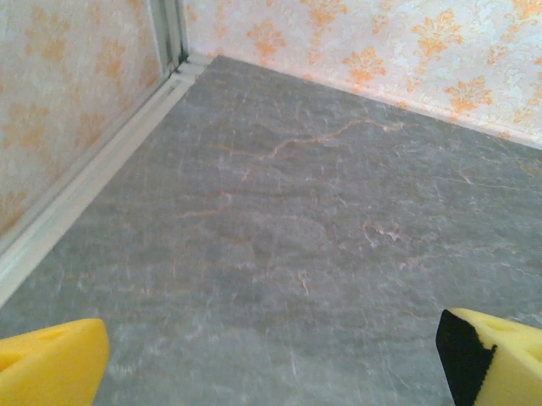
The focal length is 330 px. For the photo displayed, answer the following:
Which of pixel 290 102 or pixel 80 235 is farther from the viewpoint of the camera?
pixel 290 102

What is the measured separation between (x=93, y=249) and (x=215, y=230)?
0.369ft

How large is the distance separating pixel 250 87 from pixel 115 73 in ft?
0.591

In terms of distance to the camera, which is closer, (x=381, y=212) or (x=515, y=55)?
(x=381, y=212)

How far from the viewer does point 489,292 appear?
312 mm

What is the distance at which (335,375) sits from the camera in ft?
0.851

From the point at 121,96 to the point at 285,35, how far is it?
245 millimetres

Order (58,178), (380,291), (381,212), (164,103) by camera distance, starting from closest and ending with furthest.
1. (380,291)
2. (381,212)
3. (58,178)
4. (164,103)

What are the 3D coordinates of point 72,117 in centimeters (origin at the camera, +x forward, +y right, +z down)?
(39.5, -23.3, -10.4)

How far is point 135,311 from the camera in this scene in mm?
275

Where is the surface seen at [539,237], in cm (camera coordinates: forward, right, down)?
(35.5, 29.4, 3.6)

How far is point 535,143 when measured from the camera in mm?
445

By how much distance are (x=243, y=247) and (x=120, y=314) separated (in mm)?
119

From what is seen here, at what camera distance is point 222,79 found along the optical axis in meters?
0.470

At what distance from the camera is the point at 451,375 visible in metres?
0.084

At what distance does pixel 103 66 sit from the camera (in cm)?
41.5

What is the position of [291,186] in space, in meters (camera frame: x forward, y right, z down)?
(0.367, 0.027, -0.019)

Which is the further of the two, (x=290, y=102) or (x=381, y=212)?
(x=290, y=102)

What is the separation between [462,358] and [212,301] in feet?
0.757

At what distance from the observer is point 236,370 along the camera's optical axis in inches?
10.08

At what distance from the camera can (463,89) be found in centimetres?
43.2

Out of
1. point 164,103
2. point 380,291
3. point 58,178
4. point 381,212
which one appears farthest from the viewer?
point 164,103

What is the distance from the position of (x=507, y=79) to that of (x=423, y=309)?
31.3 centimetres
